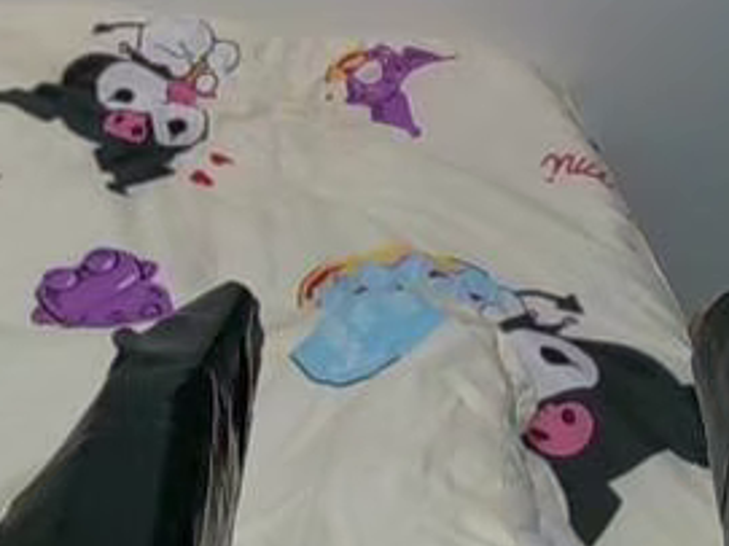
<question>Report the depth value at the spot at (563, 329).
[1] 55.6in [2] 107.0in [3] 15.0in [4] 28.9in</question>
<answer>[4]</answer>
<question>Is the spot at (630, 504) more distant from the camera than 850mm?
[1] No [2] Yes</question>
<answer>[1]</answer>
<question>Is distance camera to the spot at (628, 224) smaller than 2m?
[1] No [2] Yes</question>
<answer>[2]</answer>
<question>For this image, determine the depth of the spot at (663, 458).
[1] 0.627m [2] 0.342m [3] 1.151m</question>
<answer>[1]</answer>
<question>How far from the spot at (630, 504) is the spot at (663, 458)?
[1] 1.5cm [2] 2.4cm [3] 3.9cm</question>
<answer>[3]</answer>
